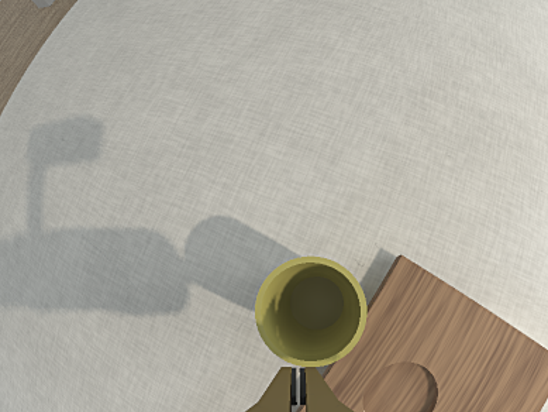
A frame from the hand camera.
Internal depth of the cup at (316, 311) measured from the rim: 7.4 centimetres
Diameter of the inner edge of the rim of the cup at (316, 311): 4.5 centimetres
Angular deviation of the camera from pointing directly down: 17 deg
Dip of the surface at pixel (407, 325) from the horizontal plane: 0 deg
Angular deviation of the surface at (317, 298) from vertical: 90 deg
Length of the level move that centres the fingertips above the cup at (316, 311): 2.0 centimetres
